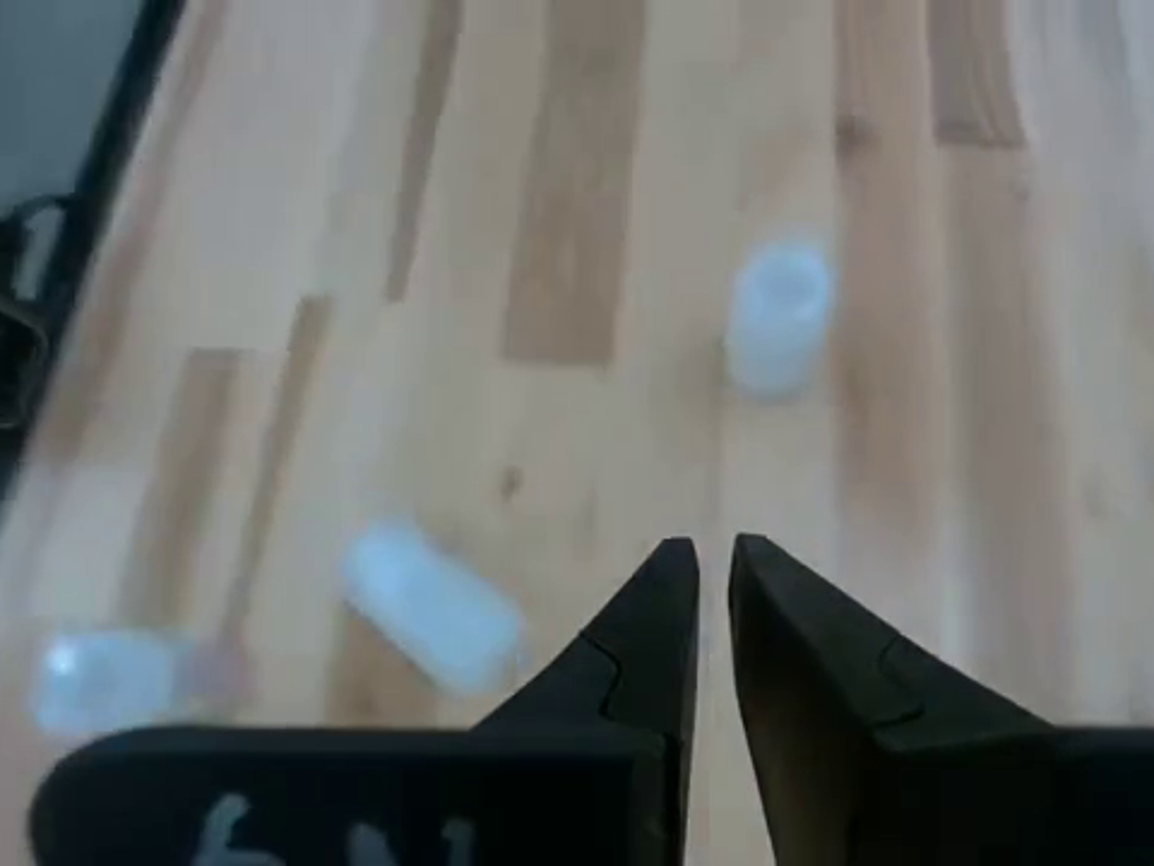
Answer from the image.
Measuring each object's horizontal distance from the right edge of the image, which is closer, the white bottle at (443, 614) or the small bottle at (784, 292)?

the small bottle

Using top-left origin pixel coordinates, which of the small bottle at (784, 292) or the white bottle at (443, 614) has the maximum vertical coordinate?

the white bottle

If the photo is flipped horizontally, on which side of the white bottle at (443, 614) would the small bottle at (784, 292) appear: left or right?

left

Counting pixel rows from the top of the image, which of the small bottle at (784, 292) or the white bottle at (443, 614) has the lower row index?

the small bottle

